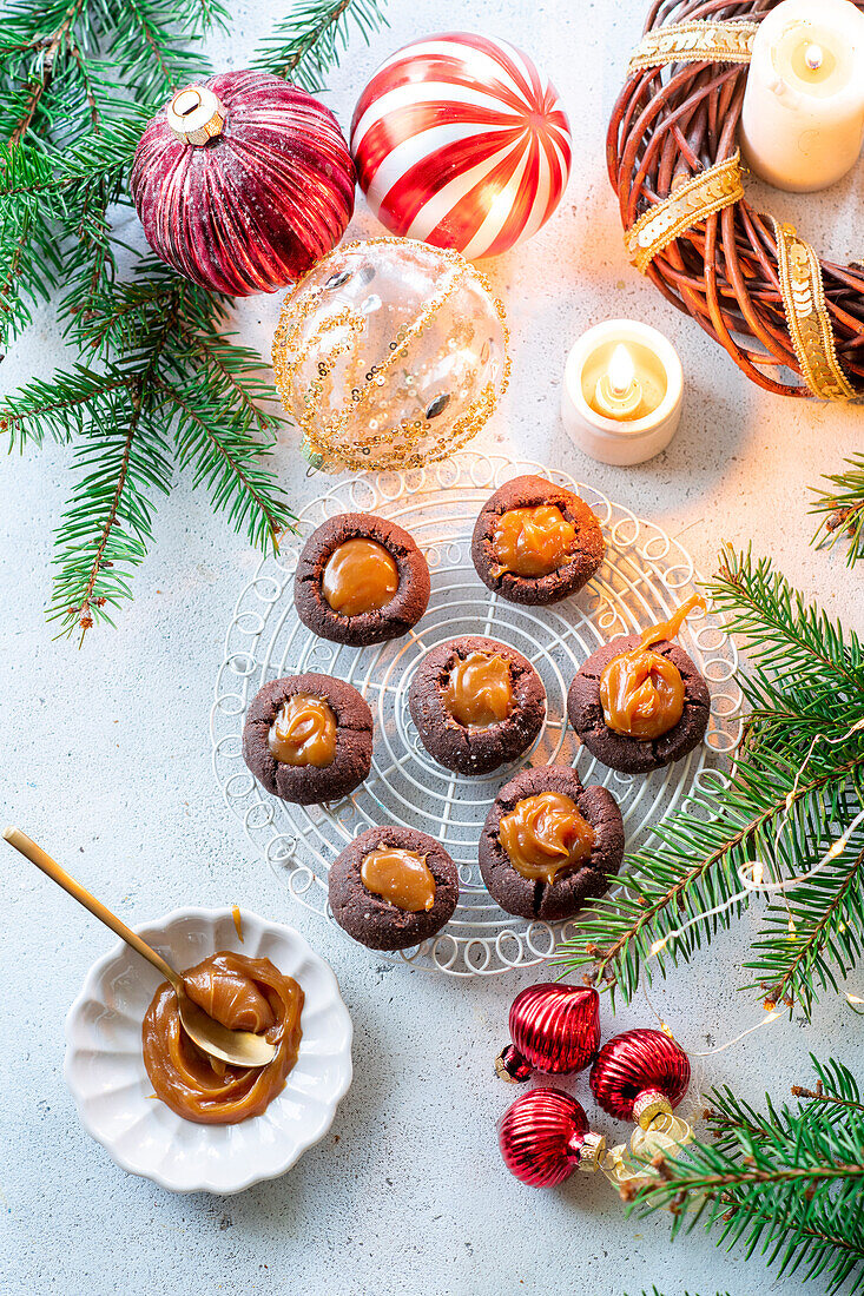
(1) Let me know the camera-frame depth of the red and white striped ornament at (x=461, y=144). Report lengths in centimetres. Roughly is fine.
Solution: 55 centimetres
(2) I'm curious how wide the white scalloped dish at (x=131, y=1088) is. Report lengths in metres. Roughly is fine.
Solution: 0.11 metres
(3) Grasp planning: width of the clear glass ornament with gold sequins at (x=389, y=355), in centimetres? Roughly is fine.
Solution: 8 centimetres
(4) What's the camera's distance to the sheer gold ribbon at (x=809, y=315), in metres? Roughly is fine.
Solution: 0.56 metres
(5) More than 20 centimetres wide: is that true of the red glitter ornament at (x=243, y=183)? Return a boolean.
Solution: False
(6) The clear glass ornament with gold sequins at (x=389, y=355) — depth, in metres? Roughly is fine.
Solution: 0.54 metres
